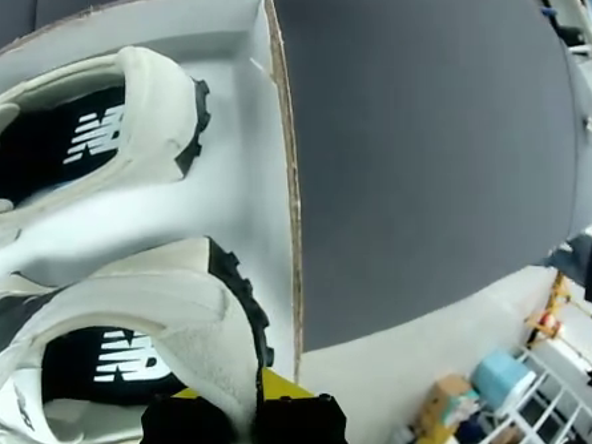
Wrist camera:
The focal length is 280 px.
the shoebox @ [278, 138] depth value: 0.133 m
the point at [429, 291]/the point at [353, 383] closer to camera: The point at [429, 291]
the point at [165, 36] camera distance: 0.134 m
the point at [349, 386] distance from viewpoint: 1.557 m
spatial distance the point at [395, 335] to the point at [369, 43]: 1.674 m
